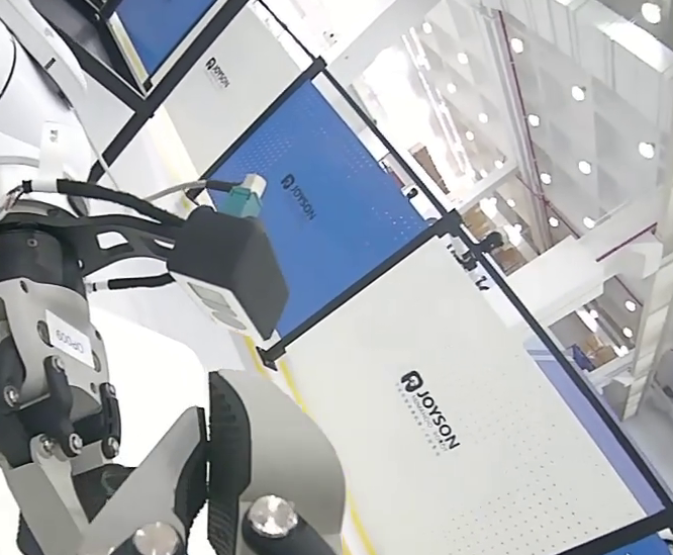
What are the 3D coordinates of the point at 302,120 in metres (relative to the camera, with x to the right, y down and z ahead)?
(-0.148, -0.625, 2.145)

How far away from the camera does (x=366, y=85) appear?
5.492 meters

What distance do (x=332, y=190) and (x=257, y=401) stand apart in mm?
1989

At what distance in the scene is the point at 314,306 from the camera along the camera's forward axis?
1.969 meters

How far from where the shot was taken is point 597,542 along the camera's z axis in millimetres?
1462

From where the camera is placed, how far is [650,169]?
211.93 inches

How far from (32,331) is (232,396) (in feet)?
0.416

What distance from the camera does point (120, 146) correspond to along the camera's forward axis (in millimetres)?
747

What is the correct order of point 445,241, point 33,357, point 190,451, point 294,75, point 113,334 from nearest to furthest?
point 190,451, point 33,357, point 113,334, point 445,241, point 294,75

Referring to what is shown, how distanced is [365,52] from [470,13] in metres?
1.123

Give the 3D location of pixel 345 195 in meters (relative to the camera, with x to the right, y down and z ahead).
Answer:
(0.022, -0.309, 2.046)

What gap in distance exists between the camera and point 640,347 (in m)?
5.973

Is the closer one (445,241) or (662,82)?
(445,241)

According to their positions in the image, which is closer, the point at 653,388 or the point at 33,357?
the point at 33,357

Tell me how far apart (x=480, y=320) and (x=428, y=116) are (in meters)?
4.900

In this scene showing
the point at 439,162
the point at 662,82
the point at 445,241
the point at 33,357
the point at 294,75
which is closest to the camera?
the point at 33,357

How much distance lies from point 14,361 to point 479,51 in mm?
6240

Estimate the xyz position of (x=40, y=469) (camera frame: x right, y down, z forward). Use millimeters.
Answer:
(-114, 73, 166)

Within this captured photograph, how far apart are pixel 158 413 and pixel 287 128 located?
5.854 feet

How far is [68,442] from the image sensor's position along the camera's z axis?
17.7cm

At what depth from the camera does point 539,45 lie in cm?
545.0

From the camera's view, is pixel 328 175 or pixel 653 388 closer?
pixel 328 175

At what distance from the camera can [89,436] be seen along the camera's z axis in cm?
20.5
